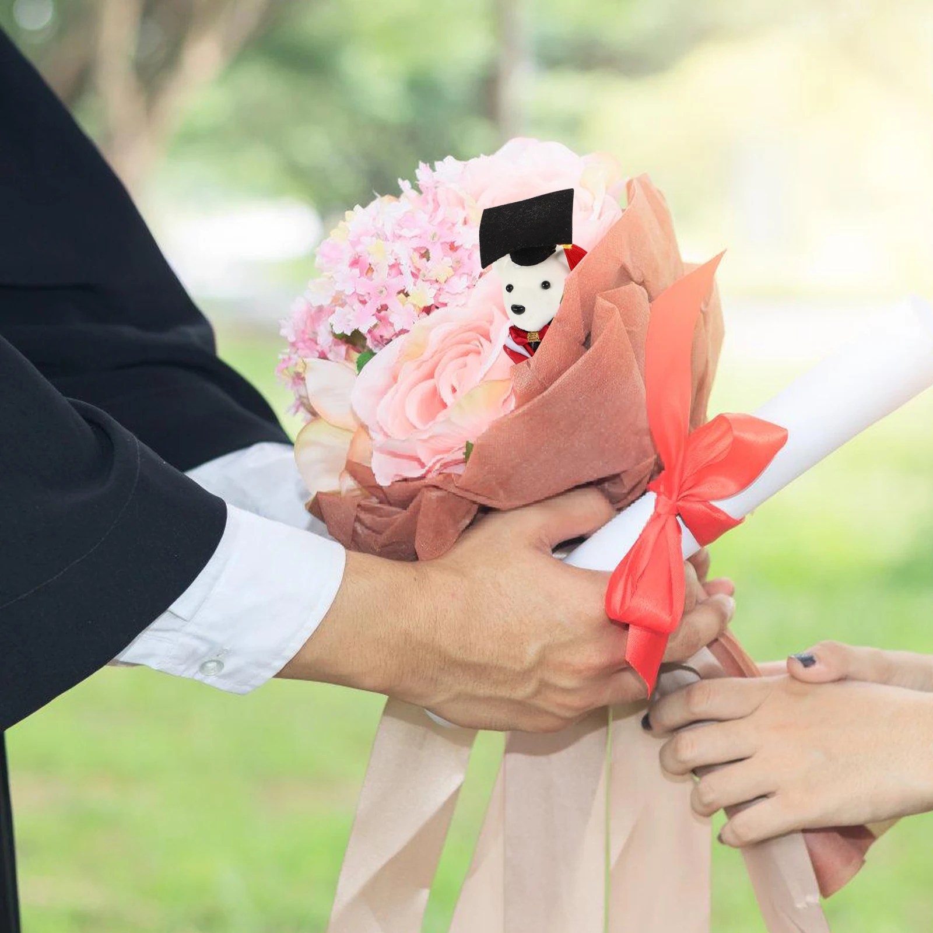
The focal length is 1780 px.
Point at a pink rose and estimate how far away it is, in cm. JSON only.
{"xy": [437, 388], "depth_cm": 74.4}
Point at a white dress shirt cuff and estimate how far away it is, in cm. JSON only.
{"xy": [245, 606], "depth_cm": 75.1}
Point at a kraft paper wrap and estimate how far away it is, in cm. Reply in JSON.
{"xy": [551, 403], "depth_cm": 72.4}
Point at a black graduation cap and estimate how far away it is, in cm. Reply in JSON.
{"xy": [527, 228], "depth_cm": 73.7}
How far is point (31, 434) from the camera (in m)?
0.721
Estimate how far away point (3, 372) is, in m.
0.718
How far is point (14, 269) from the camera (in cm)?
88.4
